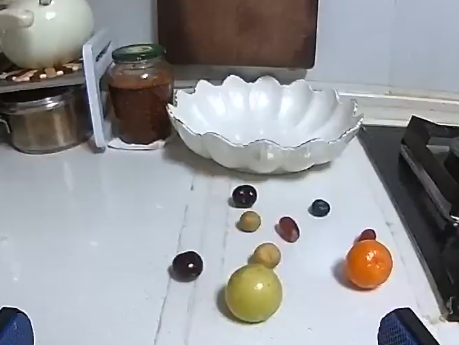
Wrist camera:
### Moving straight at a fixed speed, which of the yellow-green round fruit seen at (253, 292) or the white teapot would take the camera more seconds to touch?
the white teapot

### If y counts upward from the bottom of the image, does min(y of the yellow-green round fruit seen at (253, 292), y of the white teapot) equal the y of the yellow-green round fruit seen at (253, 292)?
yes

### If objects are stored in an array ordered by image column, with index 0 at the left, which gets index 0: the white teapot or the yellow-green round fruit seen at (253, 292)?
the white teapot

### If I exchange the positions of the white teapot and the yellow-green round fruit seen at (253, 292), which way does the yellow-green round fruit seen at (253, 292) travel in this photo, left or right?
left

### With only the camera's flash lighting them and equally reflective surfaces, which should I tell someone will look brighter, the white teapot or the yellow-green round fruit seen at (253, 292)?
the yellow-green round fruit

### Scanning the photo from top to bottom, do you reach the white teapot after the yellow-green round fruit seen at (253, 292)?
no

